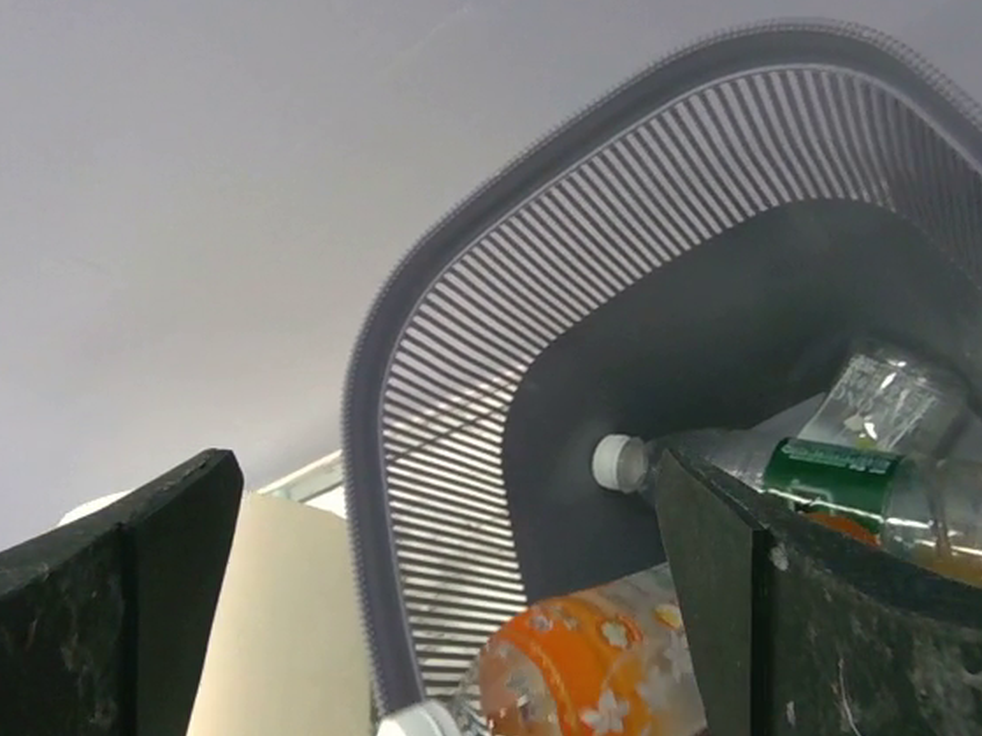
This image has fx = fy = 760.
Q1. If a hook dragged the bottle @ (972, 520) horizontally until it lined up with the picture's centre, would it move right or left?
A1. left

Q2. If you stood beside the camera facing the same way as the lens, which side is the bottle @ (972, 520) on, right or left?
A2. right

